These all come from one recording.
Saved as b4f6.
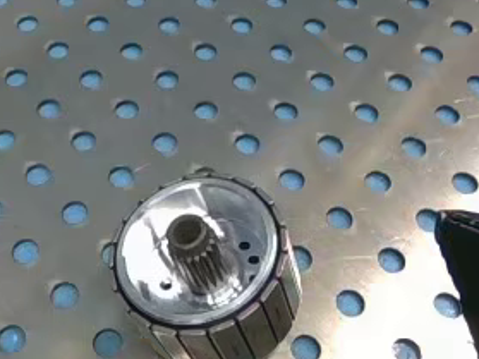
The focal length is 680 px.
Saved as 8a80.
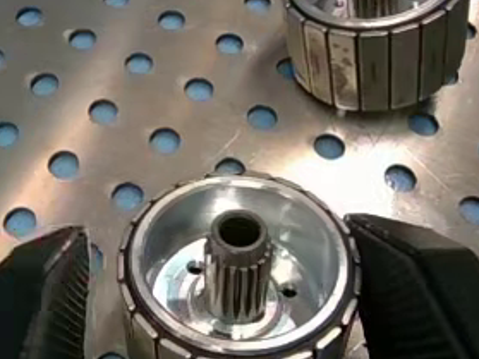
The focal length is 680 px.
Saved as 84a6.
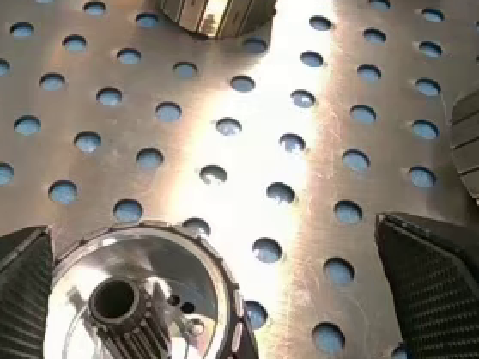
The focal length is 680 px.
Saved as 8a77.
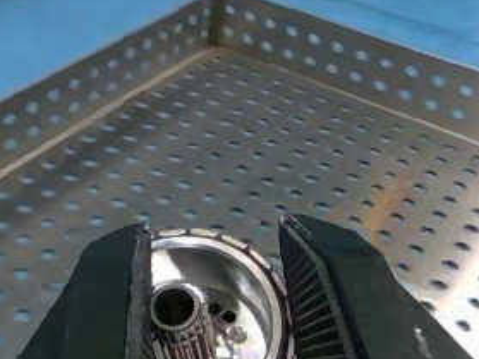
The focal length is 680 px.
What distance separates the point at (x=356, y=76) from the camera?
15.7 in
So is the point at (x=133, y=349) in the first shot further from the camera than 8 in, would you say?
nope
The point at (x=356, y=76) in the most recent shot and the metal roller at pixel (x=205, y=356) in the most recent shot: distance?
12.7 in
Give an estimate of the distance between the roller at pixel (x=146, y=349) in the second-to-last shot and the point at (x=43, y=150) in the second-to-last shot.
2.6 in
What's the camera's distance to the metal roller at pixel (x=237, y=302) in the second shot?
3.9 in
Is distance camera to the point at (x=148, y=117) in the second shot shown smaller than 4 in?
nope
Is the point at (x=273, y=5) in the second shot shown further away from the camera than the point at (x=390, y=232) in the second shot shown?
yep
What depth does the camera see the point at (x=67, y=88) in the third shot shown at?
6.4 in
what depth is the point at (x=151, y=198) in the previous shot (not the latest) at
5.8 in
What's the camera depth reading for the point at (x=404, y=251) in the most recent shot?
12.1 in
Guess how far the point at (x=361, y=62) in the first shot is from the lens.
8.0 in
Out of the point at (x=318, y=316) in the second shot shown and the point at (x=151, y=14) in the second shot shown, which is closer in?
the point at (x=318, y=316) in the second shot shown
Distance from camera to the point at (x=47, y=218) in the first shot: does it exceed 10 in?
nope
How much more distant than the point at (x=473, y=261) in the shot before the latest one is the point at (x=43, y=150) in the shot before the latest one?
2.5 in
